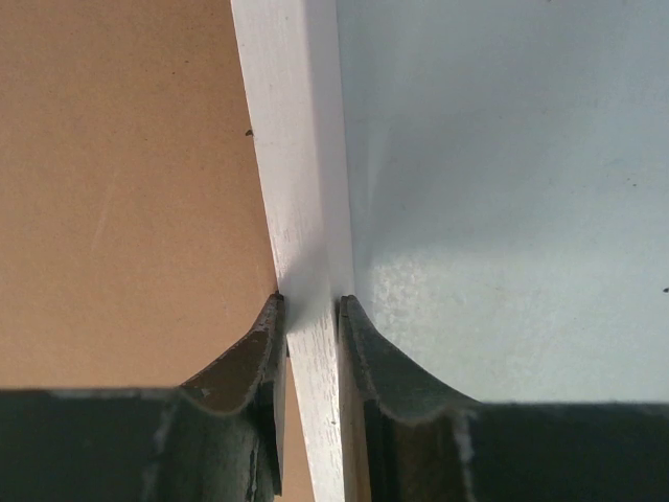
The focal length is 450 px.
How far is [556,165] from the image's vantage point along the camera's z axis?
0.124 metres

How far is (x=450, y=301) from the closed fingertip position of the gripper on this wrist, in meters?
0.047

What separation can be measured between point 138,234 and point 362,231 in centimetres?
8.3

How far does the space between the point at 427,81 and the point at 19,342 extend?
228mm

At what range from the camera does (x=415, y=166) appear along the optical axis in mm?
135

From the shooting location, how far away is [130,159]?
15.0cm

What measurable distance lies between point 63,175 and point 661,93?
184mm

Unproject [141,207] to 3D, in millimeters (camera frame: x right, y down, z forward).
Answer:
(-69, -16, 159)

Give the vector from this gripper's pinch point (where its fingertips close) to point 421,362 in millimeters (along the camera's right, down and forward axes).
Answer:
(40, 26, 25)

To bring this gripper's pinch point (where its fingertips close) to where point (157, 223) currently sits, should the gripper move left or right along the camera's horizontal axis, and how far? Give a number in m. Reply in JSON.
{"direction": "left", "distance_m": 0.057}

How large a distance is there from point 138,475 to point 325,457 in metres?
0.167

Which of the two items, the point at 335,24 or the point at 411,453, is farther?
the point at 335,24

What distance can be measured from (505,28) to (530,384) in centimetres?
12.1

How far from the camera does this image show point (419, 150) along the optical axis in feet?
0.433

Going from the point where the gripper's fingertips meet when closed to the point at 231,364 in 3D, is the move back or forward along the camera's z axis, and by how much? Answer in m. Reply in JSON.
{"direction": "back", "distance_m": 0.063}

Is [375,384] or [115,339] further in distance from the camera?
[115,339]

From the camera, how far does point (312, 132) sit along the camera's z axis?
119mm

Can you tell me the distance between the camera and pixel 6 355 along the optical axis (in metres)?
0.230

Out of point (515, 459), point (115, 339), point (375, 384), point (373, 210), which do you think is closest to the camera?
point (515, 459)

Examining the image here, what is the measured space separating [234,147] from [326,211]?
0.121ft

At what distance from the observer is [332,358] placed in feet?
0.494

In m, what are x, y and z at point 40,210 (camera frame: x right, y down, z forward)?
(-0.115, -0.016, 0.171)

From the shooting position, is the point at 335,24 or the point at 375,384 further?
the point at 335,24

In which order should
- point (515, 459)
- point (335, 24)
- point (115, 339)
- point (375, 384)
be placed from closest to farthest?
point (515, 459)
point (375, 384)
point (335, 24)
point (115, 339)

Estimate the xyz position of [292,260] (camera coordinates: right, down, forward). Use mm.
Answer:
(-13, 3, 137)

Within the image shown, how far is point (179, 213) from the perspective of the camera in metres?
0.157

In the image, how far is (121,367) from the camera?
0.209m
